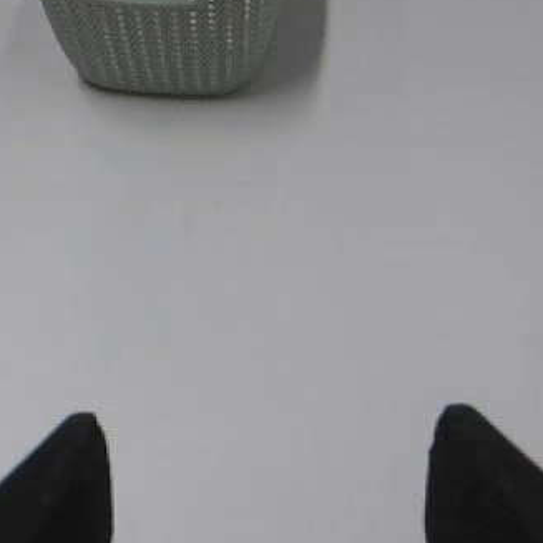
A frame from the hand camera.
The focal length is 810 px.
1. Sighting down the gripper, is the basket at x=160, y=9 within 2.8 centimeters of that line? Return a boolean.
false
